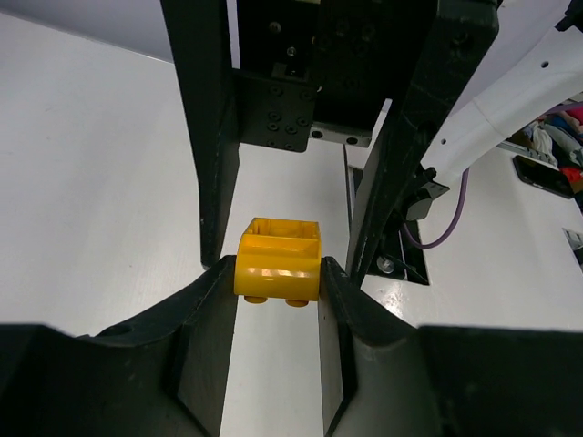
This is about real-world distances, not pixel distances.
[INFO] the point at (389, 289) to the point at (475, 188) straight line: 35.4cm.
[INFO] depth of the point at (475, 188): 71.9cm.
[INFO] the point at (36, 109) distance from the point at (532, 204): 91.8cm.
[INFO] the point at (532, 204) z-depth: 75.7cm.
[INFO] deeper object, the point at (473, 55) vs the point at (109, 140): The point at (109, 140).
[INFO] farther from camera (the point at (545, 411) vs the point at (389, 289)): The point at (389, 289).
